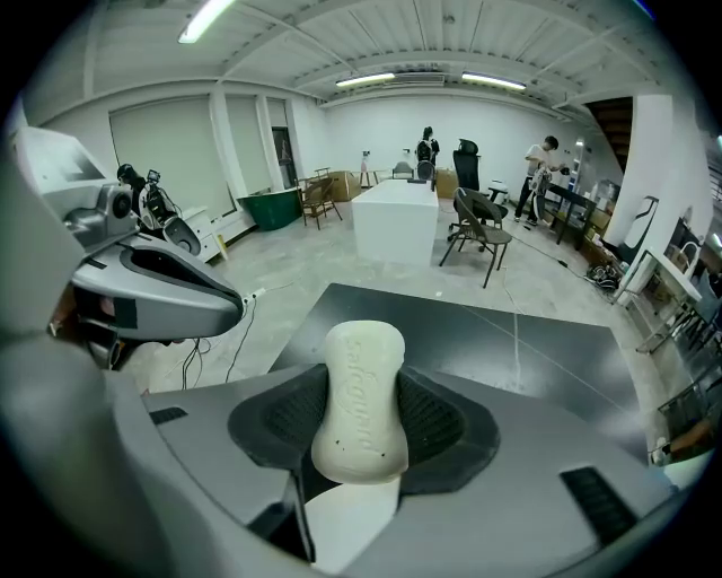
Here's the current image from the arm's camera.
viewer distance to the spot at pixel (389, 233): 1.48 metres
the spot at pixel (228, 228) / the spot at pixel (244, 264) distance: 1.20 metres
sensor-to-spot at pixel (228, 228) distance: 2.42 metres
